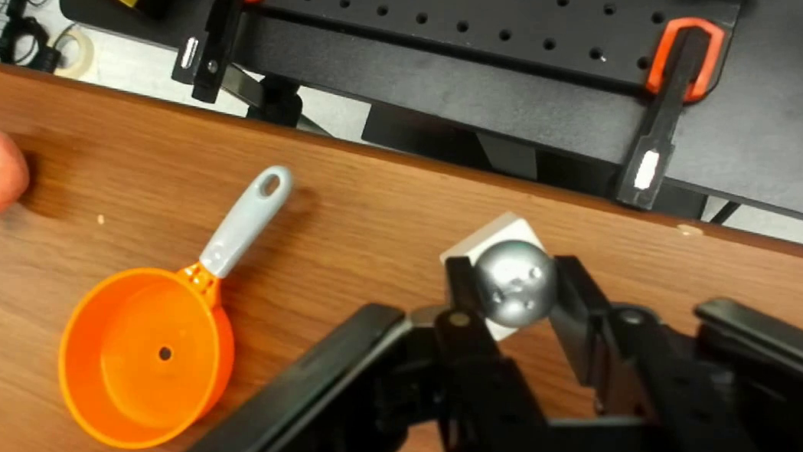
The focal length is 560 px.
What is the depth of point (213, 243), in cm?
28.2
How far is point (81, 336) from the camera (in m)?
0.302
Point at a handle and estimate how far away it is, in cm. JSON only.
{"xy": [254, 210], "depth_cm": 27.8}
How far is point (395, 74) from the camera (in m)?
0.346
